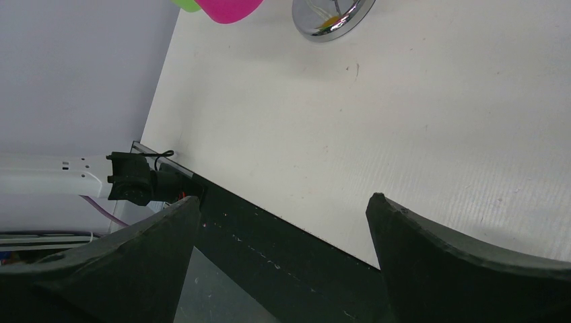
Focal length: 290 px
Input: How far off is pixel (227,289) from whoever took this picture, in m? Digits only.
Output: 0.485
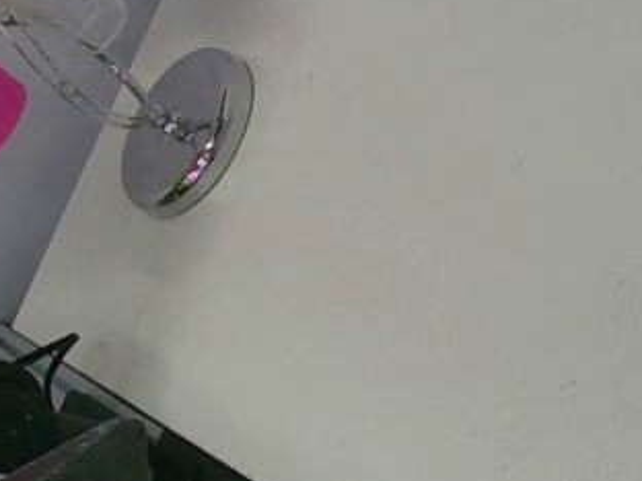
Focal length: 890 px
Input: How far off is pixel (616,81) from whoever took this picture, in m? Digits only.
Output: 0.467
